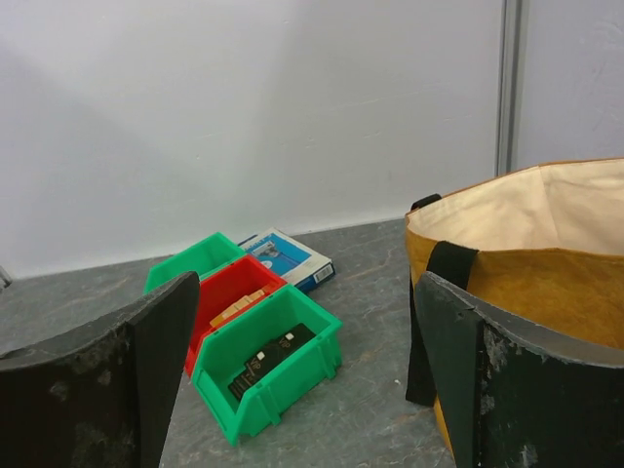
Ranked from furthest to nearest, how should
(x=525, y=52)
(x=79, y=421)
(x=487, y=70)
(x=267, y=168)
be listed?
1. (x=267, y=168)
2. (x=487, y=70)
3. (x=525, y=52)
4. (x=79, y=421)

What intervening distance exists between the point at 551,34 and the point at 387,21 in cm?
24.3

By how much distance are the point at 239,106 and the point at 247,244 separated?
10.36 inches

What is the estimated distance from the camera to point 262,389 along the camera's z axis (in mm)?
418

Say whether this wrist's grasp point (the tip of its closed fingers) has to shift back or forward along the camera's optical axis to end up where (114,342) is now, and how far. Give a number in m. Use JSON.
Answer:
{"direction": "back", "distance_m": 0.064}

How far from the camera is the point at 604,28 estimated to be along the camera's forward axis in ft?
1.399

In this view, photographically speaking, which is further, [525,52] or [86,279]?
[86,279]

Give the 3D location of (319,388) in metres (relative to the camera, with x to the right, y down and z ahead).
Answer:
(0.012, 0.197, 0.491)

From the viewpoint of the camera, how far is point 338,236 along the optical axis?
0.774 metres

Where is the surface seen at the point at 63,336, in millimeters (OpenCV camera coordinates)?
(-57, 23, 87)

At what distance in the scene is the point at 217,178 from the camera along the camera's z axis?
0.790m

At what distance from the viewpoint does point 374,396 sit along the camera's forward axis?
46.5 centimetres

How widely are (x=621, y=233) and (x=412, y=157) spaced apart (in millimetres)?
430

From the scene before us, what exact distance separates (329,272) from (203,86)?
40.9cm

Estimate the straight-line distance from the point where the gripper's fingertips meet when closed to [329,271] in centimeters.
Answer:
51.3

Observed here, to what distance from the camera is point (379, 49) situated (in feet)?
2.135

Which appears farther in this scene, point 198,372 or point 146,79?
point 146,79

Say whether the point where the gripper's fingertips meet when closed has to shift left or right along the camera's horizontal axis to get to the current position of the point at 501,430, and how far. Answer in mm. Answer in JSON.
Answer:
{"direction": "right", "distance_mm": 45}

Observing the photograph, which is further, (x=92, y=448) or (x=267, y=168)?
(x=267, y=168)

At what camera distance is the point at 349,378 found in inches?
19.40

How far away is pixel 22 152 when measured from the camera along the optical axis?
0.781 metres

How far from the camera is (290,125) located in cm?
72.5

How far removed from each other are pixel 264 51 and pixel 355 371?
0.543 metres

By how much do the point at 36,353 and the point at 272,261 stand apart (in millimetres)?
625

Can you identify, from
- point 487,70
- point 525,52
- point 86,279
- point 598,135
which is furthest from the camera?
point 86,279

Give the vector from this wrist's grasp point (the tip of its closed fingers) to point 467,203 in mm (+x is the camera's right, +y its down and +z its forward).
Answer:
(171, -52, 260)

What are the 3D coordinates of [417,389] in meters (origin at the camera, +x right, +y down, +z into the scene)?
(0.121, 0.173, 0.427)
